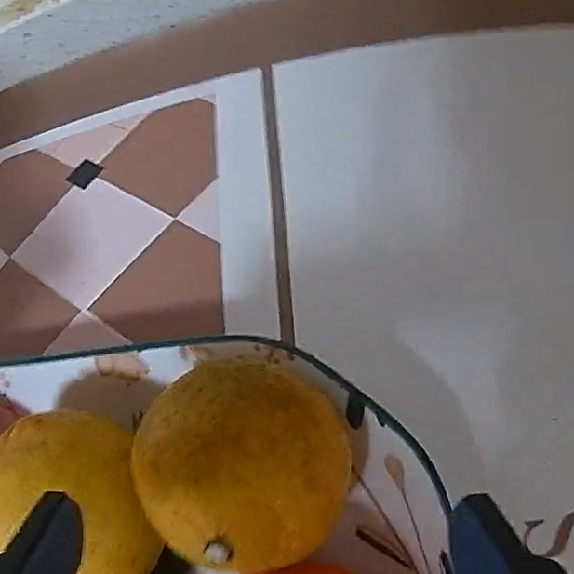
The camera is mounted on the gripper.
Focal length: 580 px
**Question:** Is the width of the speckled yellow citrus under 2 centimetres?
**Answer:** No

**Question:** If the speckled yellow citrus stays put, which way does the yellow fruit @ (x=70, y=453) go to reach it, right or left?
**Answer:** Right

